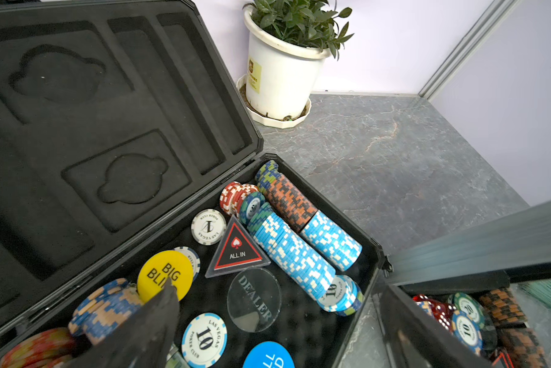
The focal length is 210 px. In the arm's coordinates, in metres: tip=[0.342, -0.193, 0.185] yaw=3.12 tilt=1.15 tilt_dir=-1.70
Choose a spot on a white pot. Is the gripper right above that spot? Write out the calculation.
White pot: pixel (283, 65)
Spot straight below the gripper: (239, 328)
Gap right in the image ~ 0.028 m
Gap up in the image ~ 0.331 m
Image right, in the arm's axes = (cos(yaw), sin(yaw)) = (cos(3.12), sin(3.12)) = (-1.000, 0.022)
Image up, in the arm's axes = (-sin(yaw), cos(yaw)) = (-0.022, -1.000)
Move = gap right * image right + gap up * image up = 0.028 * (-1.000, 0.022) + 0.331 * (-0.022, -1.000) = (-0.035, -0.330) m
Goal = tip + move = (0.342, -0.193) + (-0.035, -0.330) = (0.307, -0.523) m
Length of the move = sqrt((-0.035)**2 + (-0.330)**2) = 0.332 m
Lined up (within 0.02 m)? 0.332 >= 0.02, so no
